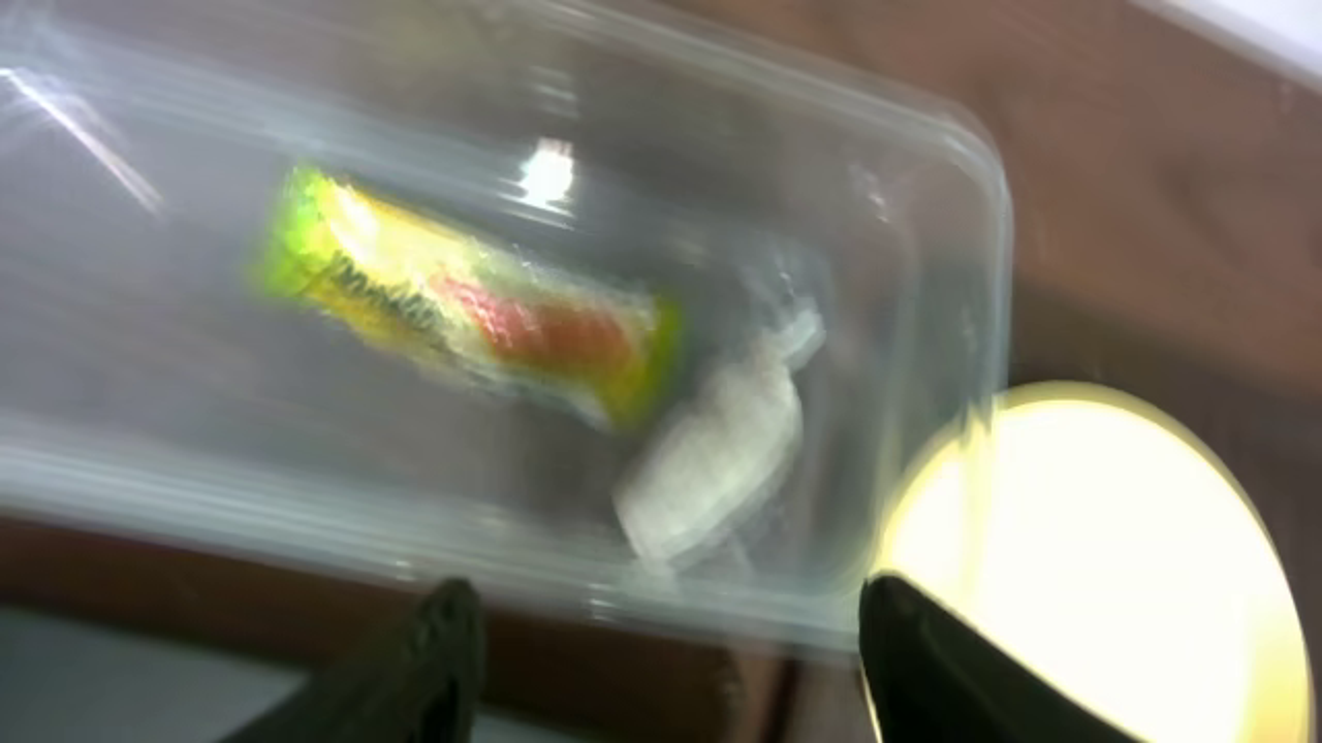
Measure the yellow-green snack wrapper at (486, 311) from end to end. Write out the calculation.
Real size ≈ 14.6 cm
Endpoints: (276, 234), (667, 378)
Size in pixels = sqrt((667 - 276)^2 + (378 - 234)^2) = 417 px
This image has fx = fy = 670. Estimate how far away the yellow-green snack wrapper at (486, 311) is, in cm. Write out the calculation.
Distance from the camera = focal length * real size / size in pixels = 670 * 14.6 / 417 = 23.5 cm
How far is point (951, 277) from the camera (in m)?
0.286
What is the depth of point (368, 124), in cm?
24.7
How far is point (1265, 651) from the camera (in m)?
0.262
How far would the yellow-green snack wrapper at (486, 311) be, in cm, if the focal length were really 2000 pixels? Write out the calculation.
Distance from the camera = focal length * real size / size in pixels = 2000 * 14.6 / 417 = 70.0 cm
